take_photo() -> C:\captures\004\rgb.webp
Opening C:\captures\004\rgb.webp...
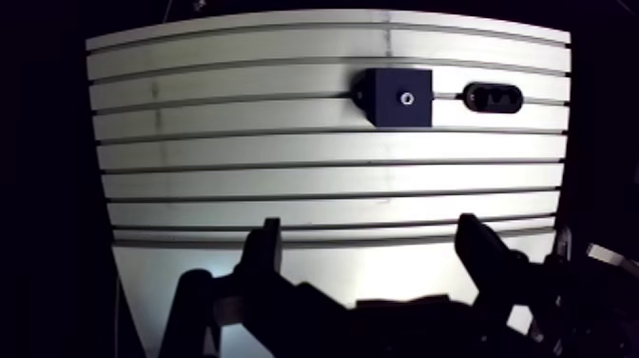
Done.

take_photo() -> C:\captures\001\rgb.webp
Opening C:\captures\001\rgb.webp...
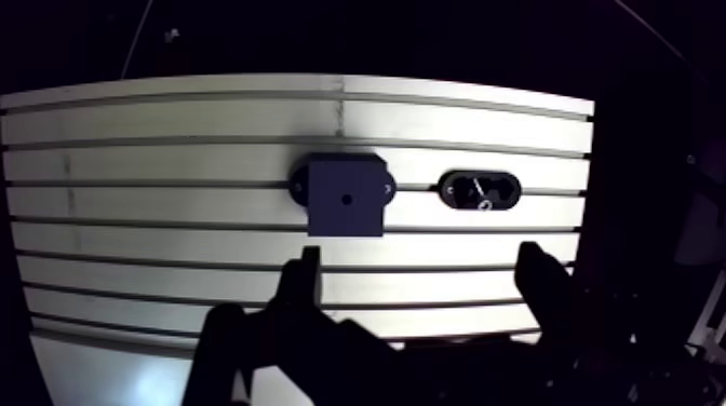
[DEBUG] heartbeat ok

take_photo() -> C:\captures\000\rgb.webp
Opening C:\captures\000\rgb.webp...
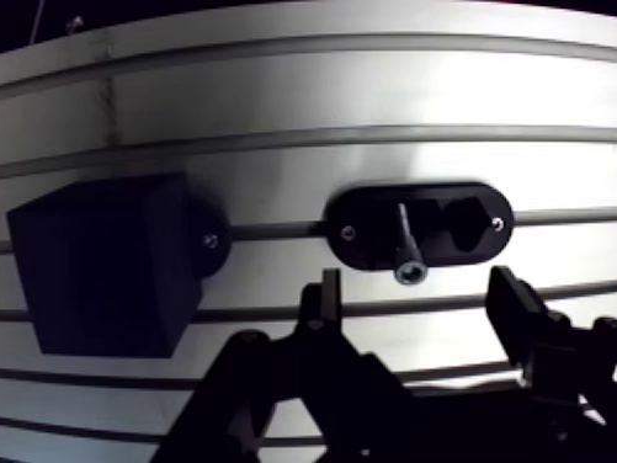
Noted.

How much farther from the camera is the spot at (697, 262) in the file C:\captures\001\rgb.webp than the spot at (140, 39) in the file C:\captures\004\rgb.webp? 21.8 in.
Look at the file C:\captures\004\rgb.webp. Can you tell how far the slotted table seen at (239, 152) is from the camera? 20.9 in.
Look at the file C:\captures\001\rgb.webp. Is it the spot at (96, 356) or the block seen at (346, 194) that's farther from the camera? The spot at (96, 356).
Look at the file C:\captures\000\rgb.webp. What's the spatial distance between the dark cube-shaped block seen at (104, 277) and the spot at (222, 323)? 3.9 in.
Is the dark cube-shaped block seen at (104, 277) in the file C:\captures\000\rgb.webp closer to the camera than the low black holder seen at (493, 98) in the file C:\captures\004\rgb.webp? Yes.
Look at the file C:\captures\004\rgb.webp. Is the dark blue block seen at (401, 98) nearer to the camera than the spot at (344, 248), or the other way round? The dark blue block seen at (401, 98).
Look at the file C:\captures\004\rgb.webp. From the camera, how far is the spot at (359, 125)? 20.3 in.
